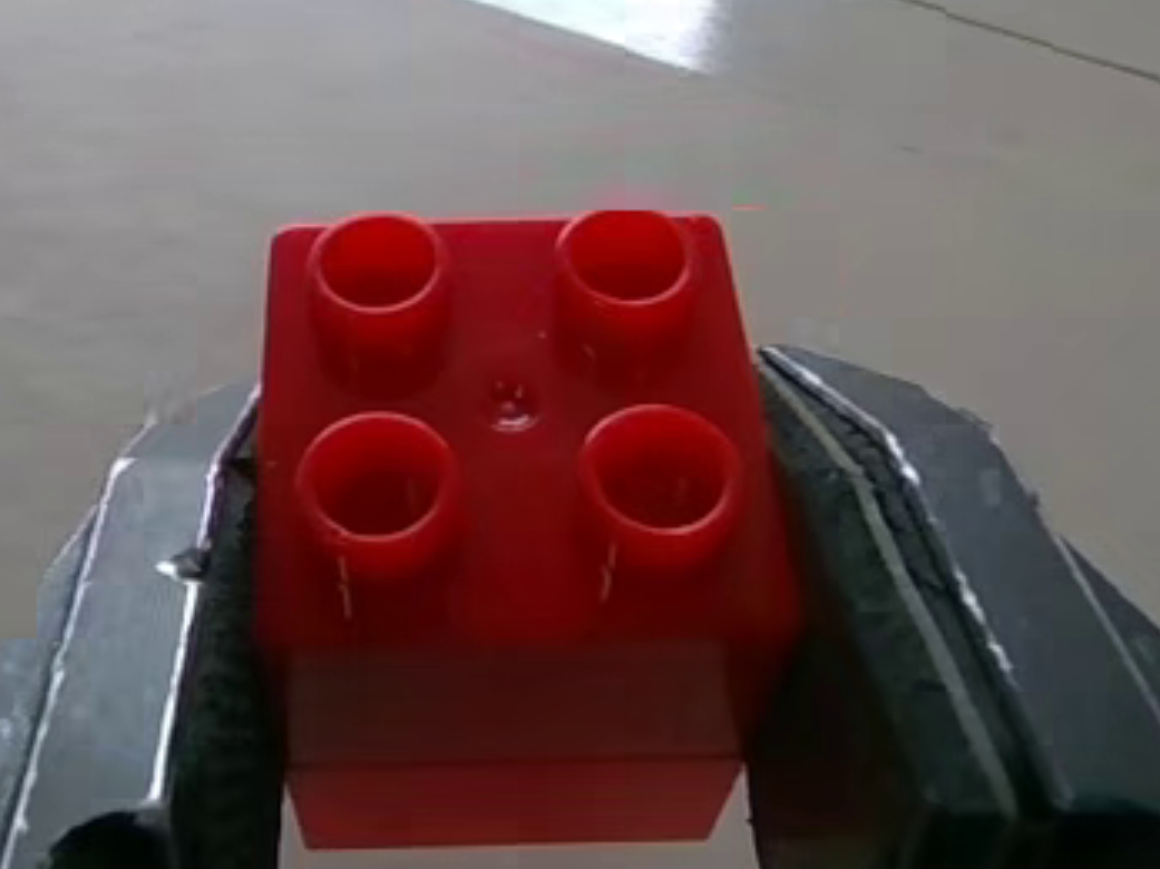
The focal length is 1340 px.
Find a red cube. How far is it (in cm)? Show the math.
Position in the image: (513, 503)
Edges: (261, 533), (783, 525)
Size in the image = √((783 - 261)² + (533 - 525)²) = 522 px
Real size ≈ 2.9 cm
Depth = focal length · real size / size in the image = 1340 · 2.9 / 522 = 7.4 cm
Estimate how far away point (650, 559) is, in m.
0.071
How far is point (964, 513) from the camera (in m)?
0.068
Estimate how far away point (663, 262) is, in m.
0.083
